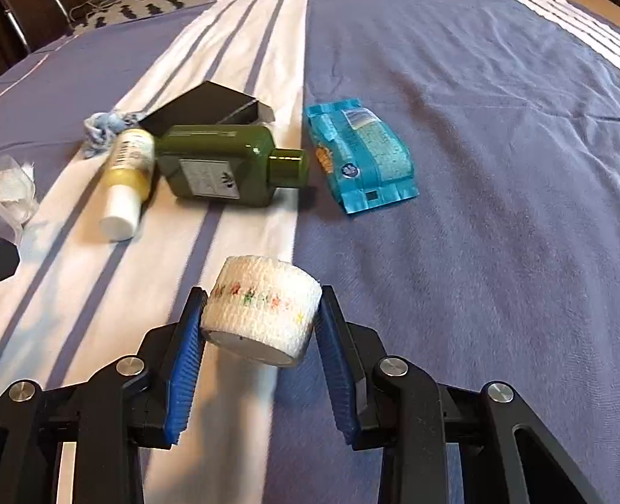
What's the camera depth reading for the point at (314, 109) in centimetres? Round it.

23

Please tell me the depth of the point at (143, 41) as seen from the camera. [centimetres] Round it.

48

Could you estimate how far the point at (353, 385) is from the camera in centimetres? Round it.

8

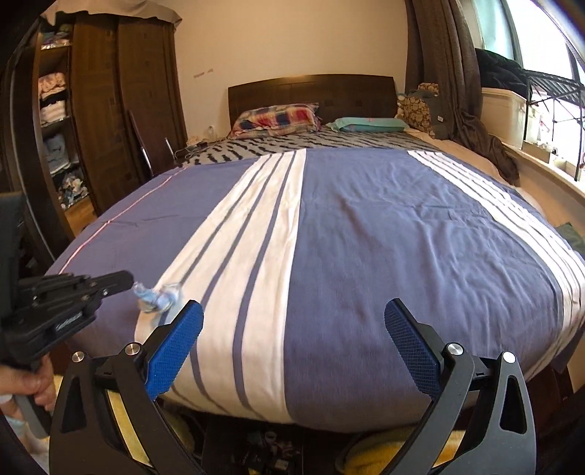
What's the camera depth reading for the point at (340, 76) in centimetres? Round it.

149

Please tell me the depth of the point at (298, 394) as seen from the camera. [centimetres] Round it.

18

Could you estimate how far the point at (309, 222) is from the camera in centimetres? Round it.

38

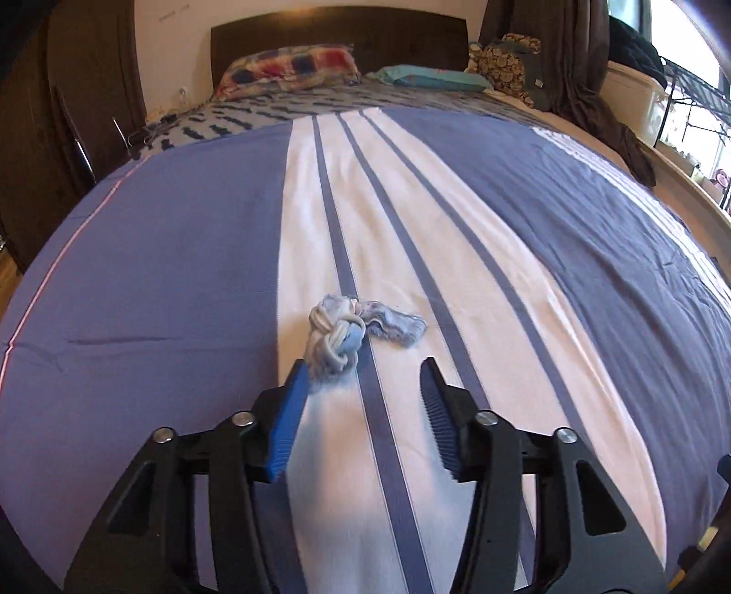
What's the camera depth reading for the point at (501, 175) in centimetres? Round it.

31

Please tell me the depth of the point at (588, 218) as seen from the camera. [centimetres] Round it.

26

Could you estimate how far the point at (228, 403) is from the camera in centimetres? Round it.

13

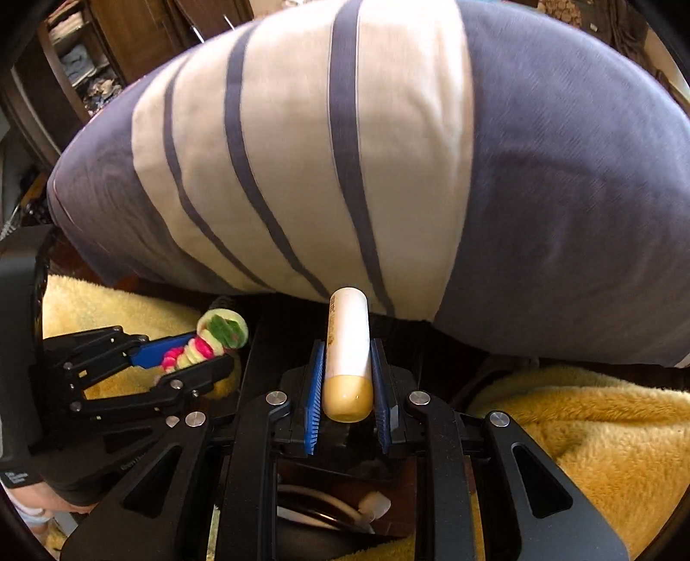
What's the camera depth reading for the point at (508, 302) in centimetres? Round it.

14

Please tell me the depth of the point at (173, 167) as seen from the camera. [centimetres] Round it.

12

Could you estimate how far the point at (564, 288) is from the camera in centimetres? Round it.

10

